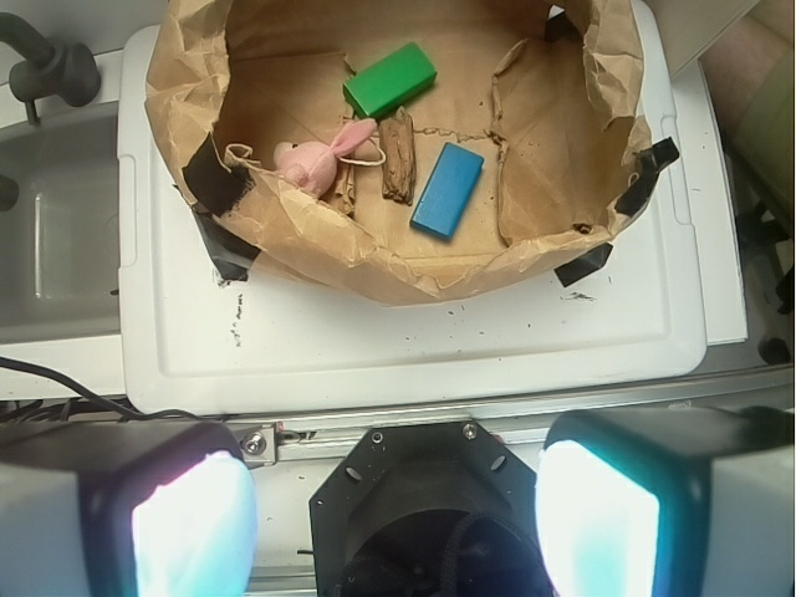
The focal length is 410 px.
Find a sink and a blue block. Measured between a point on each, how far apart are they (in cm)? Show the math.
Sink: at (56, 236), depth: about 32.8 cm
Blue block: at (448, 188), depth: about 27.6 cm
Gap across the image: about 31.9 cm
Depth gap = 32.8 - 27.6 = 5.2 cm
Distance = sqrt(gap across the image^2 + depth gap^2) = sqrt(31.9^2 + 5.2^2) = 32.3 cm
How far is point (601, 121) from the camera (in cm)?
20.3
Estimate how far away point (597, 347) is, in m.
0.277
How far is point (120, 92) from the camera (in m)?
0.305
